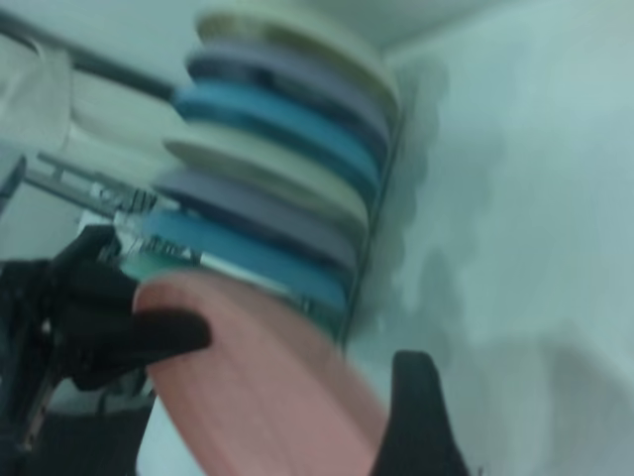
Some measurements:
**Question:** Along the viewing direction, how far away is the point at (380, 194)?
**Answer:** 54.7 centimeters

**Question:** So how far away from us is the point at (554, 194) in this picture?
**Answer:** 39.6 centimeters

**Question:** How far apart, point to point, are the point at (526, 431) and the point at (397, 154)?
**Answer:** 28.7 centimeters

